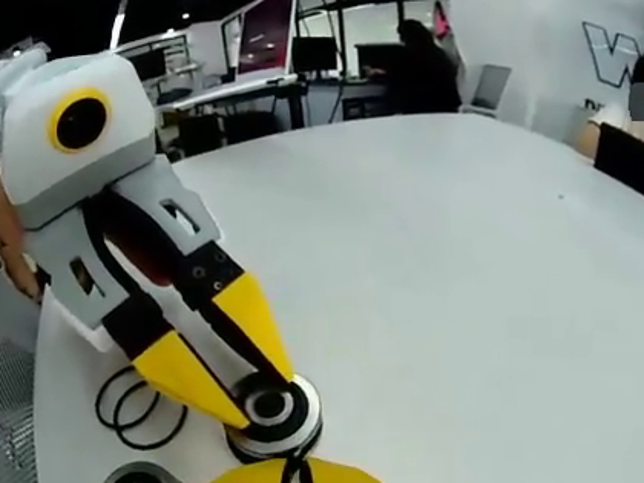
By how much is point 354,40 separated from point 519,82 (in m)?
2.381

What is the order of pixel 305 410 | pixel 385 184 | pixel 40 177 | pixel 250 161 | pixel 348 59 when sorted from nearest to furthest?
pixel 40 177 → pixel 305 410 → pixel 385 184 → pixel 250 161 → pixel 348 59

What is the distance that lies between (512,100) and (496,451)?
2431mm

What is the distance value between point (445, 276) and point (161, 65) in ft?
12.754

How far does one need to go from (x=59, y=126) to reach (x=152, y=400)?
0.449 ft

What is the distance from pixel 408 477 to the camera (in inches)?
4.04

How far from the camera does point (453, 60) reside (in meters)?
1.961

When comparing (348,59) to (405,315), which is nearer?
(405,315)

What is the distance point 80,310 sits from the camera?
0.097 m

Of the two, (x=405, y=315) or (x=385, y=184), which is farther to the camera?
(x=385, y=184)

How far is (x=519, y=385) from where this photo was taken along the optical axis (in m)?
0.136

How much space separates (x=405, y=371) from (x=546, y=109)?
98.28 inches

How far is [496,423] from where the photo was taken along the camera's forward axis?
0.119 metres

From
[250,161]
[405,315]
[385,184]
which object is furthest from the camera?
[250,161]

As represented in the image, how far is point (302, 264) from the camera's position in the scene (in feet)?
0.764

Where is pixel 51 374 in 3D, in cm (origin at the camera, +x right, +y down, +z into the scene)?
(-17.8, 7.9, 14.4)

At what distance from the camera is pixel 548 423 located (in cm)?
11.4

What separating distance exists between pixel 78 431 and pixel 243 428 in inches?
4.04

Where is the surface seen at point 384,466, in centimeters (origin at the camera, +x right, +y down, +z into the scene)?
(2.8, 9.1, 10.8)

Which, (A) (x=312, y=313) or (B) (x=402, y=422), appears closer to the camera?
(B) (x=402, y=422)

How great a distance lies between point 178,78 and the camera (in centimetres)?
382.8

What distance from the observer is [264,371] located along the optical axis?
12.8cm

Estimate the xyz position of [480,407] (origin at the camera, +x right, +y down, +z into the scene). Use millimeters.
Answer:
(79, 76, 129)
